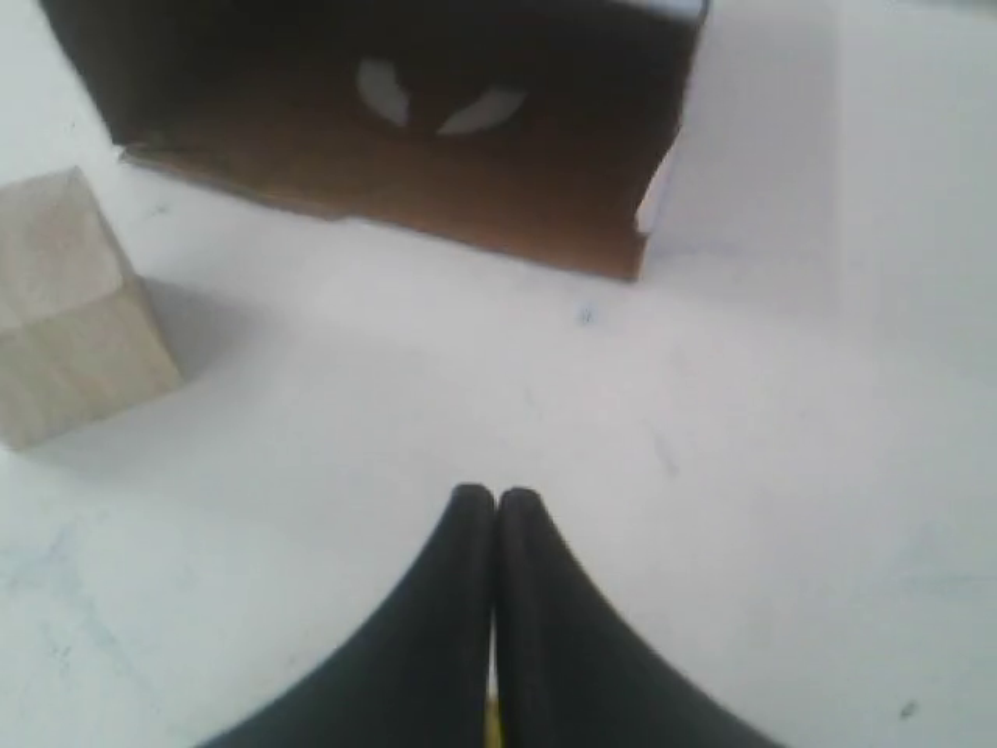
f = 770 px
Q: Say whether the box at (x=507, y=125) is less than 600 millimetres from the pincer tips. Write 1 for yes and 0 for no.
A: 1
